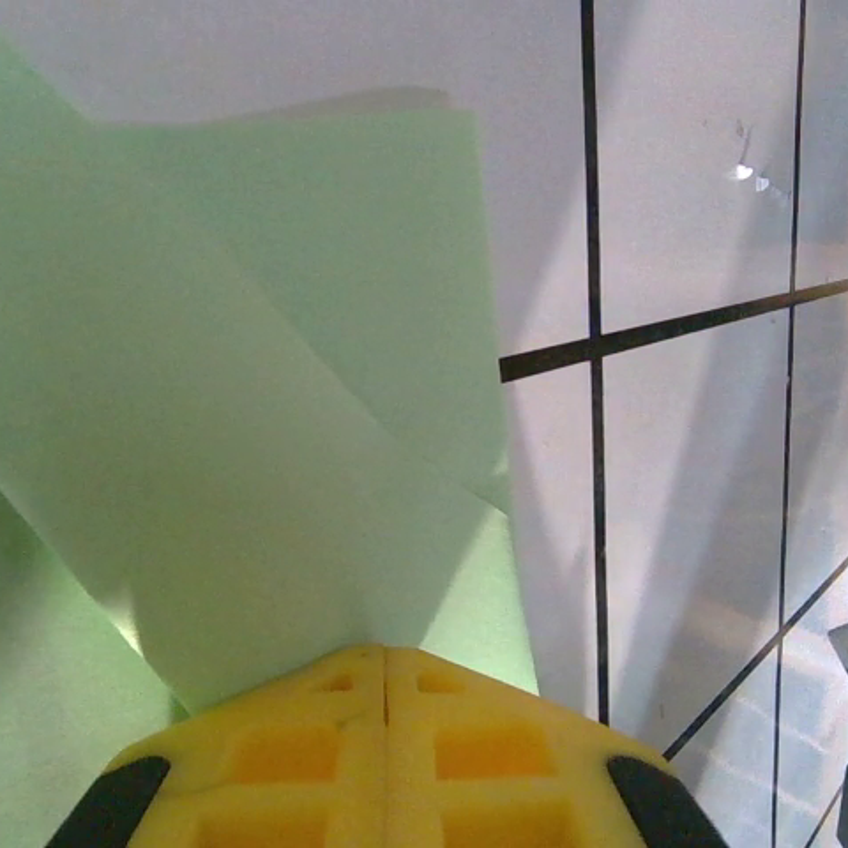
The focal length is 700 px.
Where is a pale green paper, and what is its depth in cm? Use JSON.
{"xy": [76, 310], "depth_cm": 6.6}
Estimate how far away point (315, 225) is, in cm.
8.3
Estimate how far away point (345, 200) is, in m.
0.085
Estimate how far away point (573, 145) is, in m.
0.115
